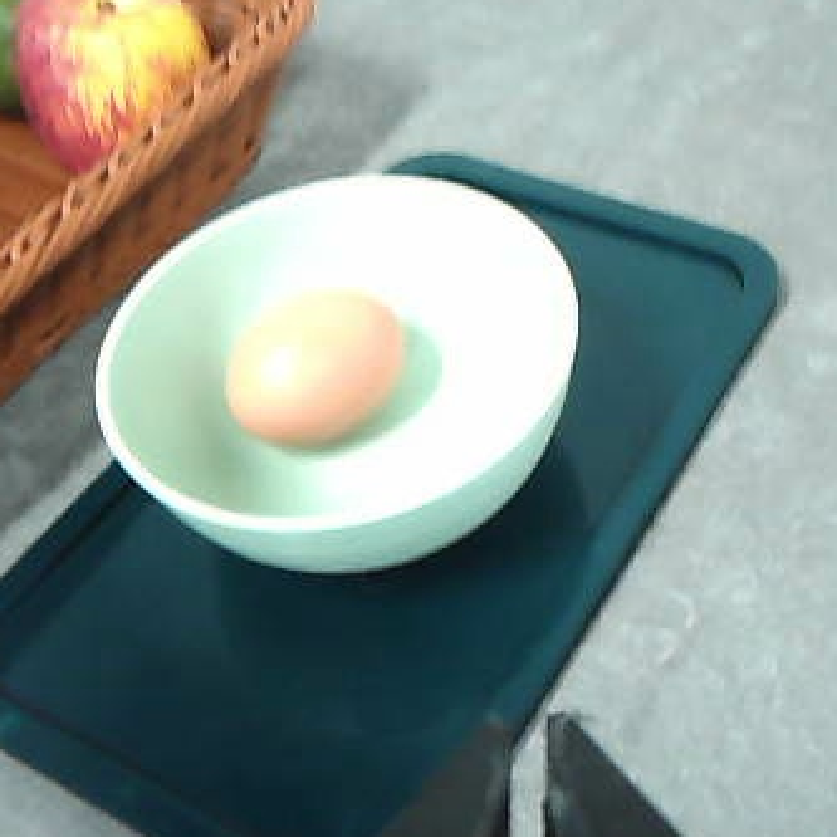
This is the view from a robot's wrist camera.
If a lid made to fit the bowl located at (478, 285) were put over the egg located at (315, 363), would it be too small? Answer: No
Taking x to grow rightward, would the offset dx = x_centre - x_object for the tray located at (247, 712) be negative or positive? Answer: Positive
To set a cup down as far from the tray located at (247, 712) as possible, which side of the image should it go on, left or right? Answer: Right
